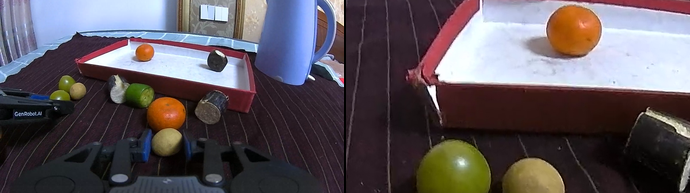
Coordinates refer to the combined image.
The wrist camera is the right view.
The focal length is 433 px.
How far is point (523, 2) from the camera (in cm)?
38.1
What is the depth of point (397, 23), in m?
0.398
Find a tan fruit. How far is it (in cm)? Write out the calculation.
Position in the image: (533, 184)
Edges: (501, 180), (564, 183)
Size in the image = sqrt((564 - 501)**2 + (183 - 180)**2) = 63 px
Actual size ~ 2.8 cm
Depth = focal length * actual size / size in the image = 433 * 2.8 / 63 = 19.2 cm
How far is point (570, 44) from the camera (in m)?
0.324
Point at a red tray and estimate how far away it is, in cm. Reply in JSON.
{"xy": [643, 101], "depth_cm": 22.2}
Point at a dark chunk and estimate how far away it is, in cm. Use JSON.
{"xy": [666, 150], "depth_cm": 19.8}
